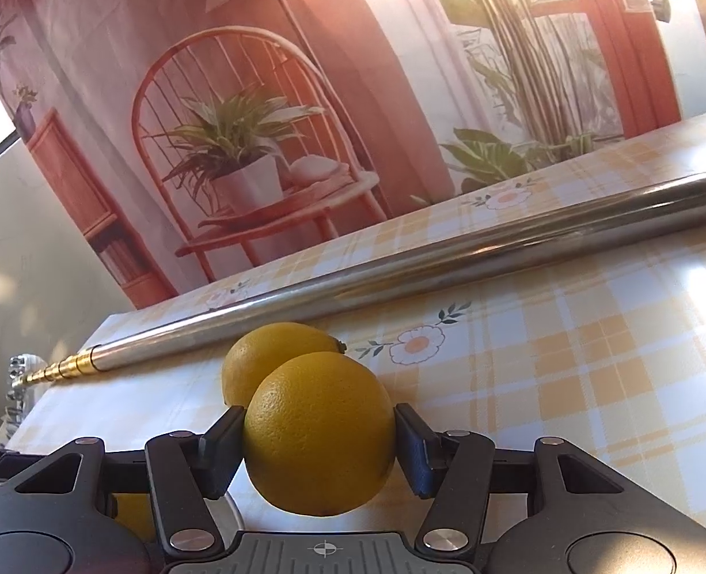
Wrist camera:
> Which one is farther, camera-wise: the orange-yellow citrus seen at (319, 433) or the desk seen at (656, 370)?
desk
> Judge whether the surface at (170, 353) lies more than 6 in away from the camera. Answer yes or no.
Yes.
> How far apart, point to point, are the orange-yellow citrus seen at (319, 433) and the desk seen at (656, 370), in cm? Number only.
13.5
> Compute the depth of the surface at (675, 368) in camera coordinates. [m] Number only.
0.135
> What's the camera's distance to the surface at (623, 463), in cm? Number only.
11.9
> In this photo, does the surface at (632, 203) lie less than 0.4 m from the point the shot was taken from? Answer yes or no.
Yes.
